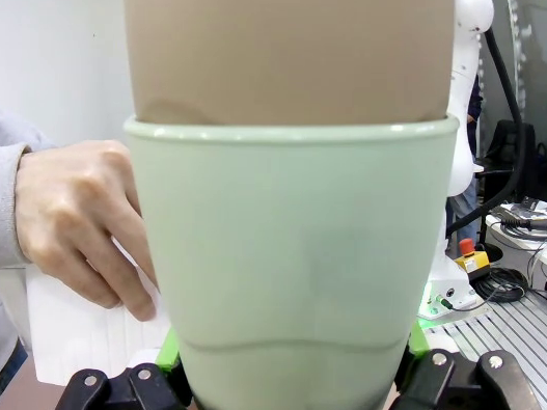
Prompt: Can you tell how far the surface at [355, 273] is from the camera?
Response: 2.7 inches.

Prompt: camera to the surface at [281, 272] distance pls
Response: 2.7 inches.

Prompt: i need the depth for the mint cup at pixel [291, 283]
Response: 2.7 inches.

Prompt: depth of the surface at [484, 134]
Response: 139.9 inches.

